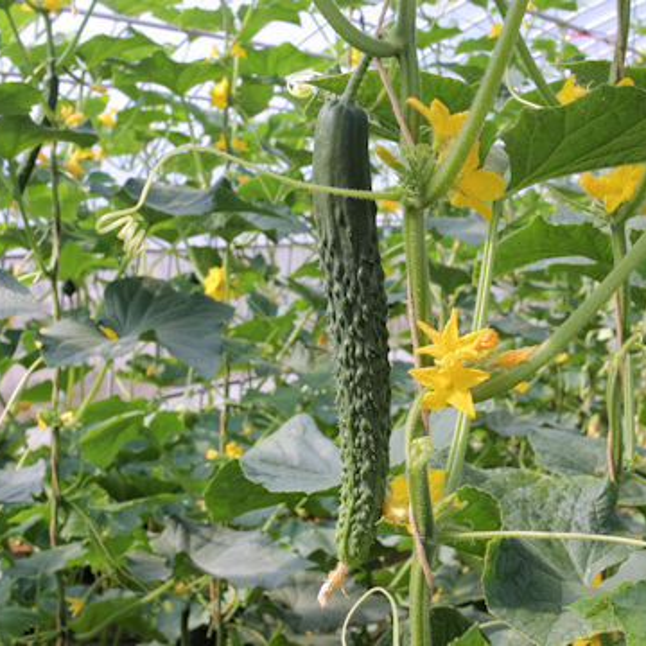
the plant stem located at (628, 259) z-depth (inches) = 30.0
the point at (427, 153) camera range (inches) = 29.8
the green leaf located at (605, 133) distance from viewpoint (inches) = 30.8
